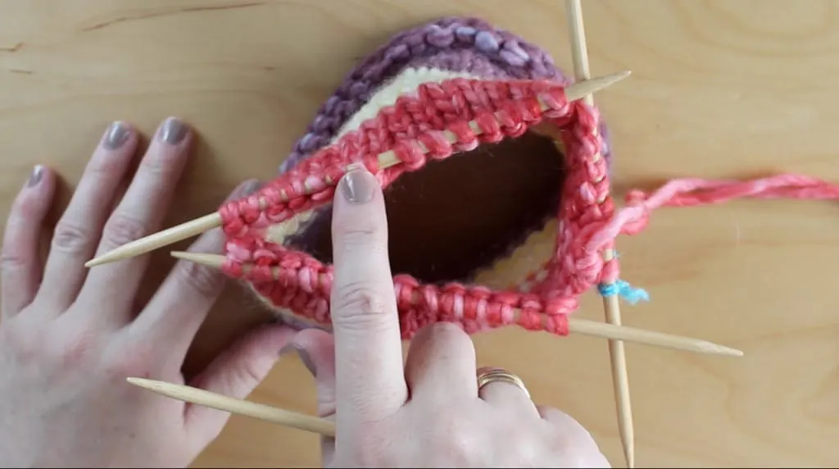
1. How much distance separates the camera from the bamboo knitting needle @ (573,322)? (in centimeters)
That's 31.5 cm.
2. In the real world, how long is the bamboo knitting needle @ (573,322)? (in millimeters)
About 173 mm.
